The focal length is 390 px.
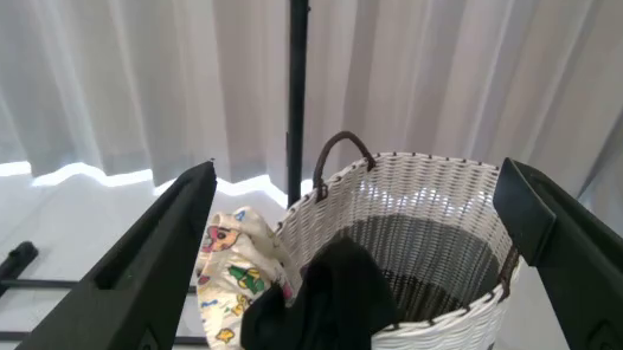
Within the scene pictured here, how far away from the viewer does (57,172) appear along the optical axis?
1.27m

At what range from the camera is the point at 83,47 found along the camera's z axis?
1.07 m

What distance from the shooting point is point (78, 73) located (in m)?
1.10

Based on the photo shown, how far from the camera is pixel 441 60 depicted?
3.430 ft

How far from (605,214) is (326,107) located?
3.026 feet

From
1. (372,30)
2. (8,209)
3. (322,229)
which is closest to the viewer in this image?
(322,229)

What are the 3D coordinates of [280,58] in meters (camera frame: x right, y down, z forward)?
(-0.084, -0.318, 1.052)

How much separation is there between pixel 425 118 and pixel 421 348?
2.793 feet

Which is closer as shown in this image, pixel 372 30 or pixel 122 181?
pixel 372 30

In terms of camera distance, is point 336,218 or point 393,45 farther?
point 393,45

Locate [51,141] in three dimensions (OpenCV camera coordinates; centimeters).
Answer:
(-83.0, -10.8, 124.9)

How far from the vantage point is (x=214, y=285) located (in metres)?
0.42

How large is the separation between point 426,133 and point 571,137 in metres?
0.45

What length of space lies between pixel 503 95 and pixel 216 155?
0.89 m

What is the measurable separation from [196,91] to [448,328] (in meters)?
0.97

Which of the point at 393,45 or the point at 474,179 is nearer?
the point at 474,179

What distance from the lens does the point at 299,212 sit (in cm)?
55.8

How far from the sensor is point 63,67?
110.5 cm

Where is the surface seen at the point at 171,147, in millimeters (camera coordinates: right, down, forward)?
(-443, -88, 1233)

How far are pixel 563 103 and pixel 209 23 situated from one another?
102.8cm

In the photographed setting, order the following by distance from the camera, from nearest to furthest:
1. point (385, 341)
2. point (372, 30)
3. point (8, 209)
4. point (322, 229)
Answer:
point (385, 341)
point (322, 229)
point (372, 30)
point (8, 209)

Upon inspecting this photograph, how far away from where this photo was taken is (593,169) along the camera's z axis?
3.885ft

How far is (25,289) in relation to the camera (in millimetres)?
934
